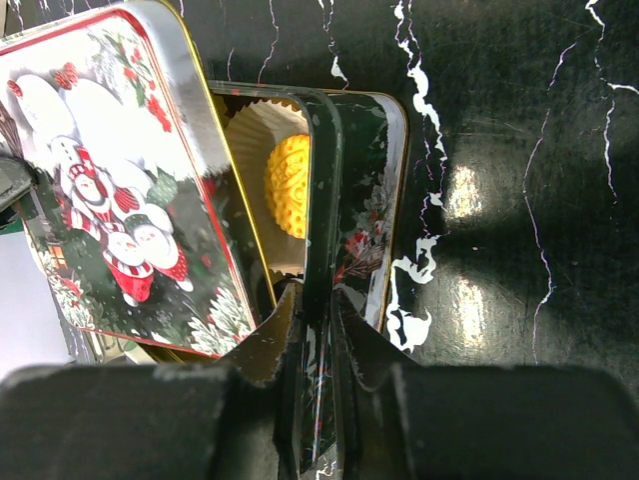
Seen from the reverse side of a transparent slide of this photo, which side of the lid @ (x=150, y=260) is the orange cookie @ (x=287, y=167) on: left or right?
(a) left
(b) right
a
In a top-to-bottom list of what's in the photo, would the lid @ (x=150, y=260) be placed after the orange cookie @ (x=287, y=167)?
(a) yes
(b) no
a
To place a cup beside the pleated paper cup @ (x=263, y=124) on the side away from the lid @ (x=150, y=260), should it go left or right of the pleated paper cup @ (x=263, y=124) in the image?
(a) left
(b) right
b
